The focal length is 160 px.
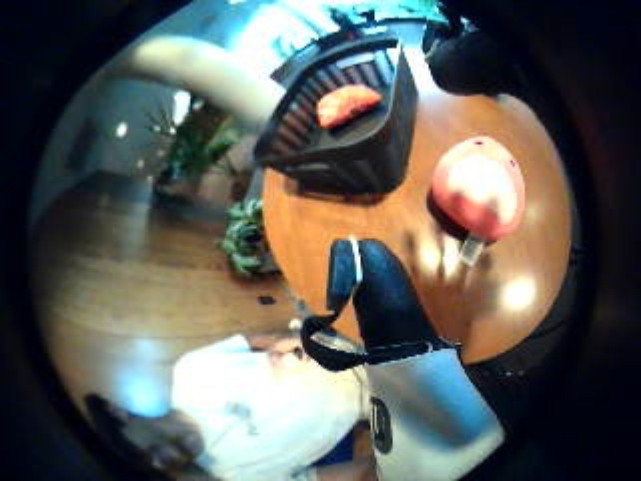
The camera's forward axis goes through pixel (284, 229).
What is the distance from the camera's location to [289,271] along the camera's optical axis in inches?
13.76

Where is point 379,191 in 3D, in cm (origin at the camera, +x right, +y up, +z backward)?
(15.7, 6.4, -22.8)

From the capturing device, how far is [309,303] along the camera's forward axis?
0.295 m

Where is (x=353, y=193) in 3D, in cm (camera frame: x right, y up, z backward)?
(12.6, 6.8, -26.7)

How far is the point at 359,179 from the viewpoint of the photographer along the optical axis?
220 millimetres

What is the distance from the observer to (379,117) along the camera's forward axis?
0.794 feet

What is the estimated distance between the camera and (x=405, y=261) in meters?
0.184

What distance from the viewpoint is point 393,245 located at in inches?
7.99

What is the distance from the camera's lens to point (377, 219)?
23.0cm

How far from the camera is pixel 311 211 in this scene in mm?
333

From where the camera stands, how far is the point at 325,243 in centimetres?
29.4
